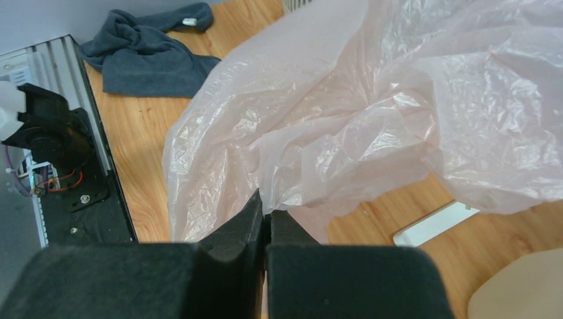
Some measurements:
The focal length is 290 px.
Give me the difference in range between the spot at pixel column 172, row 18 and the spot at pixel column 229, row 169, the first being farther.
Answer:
The gap is 484 mm.
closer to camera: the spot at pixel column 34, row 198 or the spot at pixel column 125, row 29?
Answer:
The spot at pixel column 34, row 198, I think.
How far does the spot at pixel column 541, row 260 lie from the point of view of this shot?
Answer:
The camera is 397 mm from the spot at pixel column 541, row 260.
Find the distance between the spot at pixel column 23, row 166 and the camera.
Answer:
It's 501 mm away.
